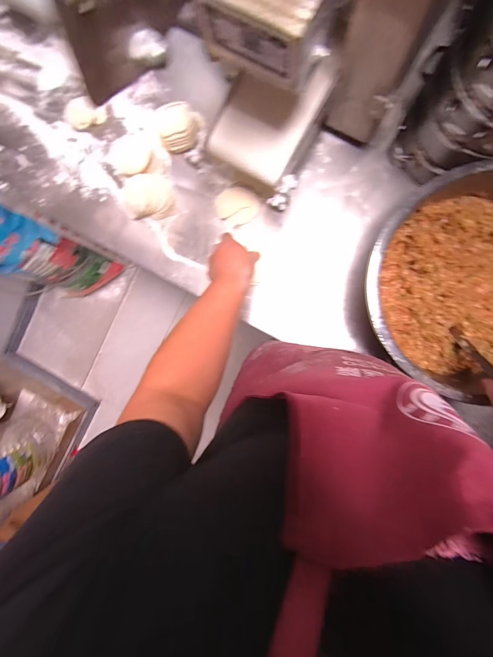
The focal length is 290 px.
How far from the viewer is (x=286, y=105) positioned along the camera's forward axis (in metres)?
0.440

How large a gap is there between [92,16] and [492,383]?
51.8 centimetres

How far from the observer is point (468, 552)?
0.184 meters

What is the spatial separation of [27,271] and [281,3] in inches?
45.47

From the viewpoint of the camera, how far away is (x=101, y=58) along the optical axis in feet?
0.421

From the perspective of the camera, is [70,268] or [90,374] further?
[90,374]

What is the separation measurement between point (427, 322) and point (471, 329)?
0.243ft

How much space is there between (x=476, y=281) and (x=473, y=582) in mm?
463

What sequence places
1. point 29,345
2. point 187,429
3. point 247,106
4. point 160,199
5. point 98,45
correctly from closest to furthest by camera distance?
point 98,45 → point 187,429 → point 247,106 → point 160,199 → point 29,345

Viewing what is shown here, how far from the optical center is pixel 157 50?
0.456 feet

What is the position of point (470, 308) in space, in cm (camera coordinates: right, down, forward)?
(37.6, -3.3, 48.4)

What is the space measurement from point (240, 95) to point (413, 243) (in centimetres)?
36.3

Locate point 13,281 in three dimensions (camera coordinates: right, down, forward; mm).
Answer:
(-1053, -211, 1304)

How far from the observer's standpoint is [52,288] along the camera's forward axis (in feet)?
4.855

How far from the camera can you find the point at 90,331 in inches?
59.25

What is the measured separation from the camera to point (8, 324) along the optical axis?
140.1cm

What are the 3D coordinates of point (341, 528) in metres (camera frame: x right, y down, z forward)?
(0.050, 0.107, 0.154)

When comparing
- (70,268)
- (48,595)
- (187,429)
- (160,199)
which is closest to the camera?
(48,595)

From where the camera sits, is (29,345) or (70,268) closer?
(70,268)

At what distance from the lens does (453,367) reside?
49.6cm

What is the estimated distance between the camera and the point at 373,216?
559mm

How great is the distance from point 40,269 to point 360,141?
1.158 m

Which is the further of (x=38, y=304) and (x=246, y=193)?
(x=38, y=304)
